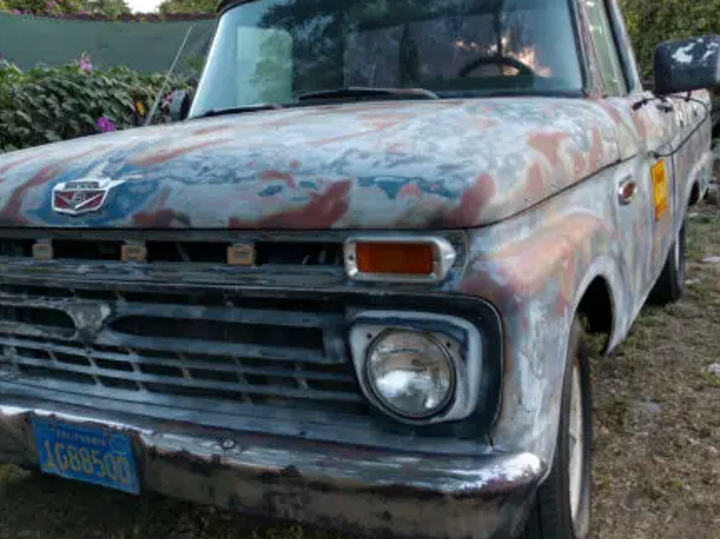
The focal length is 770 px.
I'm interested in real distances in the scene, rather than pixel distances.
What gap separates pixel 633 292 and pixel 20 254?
200 centimetres

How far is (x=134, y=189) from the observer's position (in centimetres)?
184

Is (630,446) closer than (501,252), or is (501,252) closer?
(501,252)

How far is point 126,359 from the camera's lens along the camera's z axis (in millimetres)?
1940

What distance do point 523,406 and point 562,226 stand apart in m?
0.51

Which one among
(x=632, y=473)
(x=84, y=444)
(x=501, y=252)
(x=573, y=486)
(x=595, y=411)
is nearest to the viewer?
(x=501, y=252)

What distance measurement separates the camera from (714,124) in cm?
1004

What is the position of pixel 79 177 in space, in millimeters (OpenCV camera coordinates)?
(-727, -238, 1953)

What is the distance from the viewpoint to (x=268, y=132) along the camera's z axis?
6.91ft

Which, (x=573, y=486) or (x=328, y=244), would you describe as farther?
(x=573, y=486)

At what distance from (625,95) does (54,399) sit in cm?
246

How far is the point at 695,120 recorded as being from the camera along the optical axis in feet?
14.8

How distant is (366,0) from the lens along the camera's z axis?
2869 mm

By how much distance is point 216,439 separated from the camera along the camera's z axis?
178cm

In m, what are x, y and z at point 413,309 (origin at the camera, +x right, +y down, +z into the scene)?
(0.11, 0.08, 1.62)

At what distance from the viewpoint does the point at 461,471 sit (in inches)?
62.6

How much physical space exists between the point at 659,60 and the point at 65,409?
2653mm

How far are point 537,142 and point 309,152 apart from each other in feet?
1.87

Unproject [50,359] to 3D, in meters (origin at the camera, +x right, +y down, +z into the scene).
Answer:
(-0.86, 0.25, 2.11)

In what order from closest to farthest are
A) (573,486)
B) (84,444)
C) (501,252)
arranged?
(501,252), (84,444), (573,486)

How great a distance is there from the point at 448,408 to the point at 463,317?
0.20m

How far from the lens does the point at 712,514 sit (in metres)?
2.54

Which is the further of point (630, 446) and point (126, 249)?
point (630, 446)
